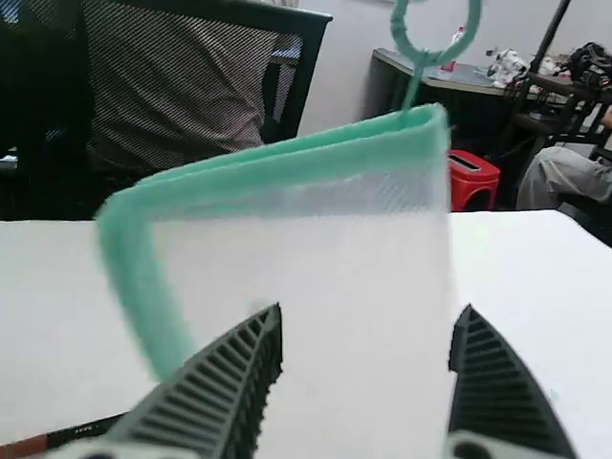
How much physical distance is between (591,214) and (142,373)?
5.103ft

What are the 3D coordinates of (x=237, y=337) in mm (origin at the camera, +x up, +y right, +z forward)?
(-28, -18, 111)

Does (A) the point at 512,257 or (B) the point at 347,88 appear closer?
(A) the point at 512,257

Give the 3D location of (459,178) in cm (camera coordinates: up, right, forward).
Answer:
(19.8, 58.7, 166.6)

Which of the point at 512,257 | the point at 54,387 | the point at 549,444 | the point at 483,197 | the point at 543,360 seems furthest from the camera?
the point at 483,197

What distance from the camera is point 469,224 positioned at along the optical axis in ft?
2.092

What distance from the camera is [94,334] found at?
344mm

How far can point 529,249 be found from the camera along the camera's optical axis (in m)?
0.599

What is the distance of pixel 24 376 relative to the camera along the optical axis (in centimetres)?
30.2

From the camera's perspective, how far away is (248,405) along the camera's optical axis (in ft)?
0.318

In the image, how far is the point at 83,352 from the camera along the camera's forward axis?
0.328 metres

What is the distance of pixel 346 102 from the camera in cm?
232.2

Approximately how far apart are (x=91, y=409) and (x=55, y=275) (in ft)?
0.504

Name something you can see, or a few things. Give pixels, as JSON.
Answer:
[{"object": "pouch", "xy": [288, 240]}, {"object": "mesh-backed office chair", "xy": [183, 86]}]

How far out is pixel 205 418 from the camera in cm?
8.8

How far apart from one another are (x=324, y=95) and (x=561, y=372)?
2.058m

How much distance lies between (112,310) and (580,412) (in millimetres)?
405

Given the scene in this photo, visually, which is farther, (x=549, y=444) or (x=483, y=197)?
(x=483, y=197)
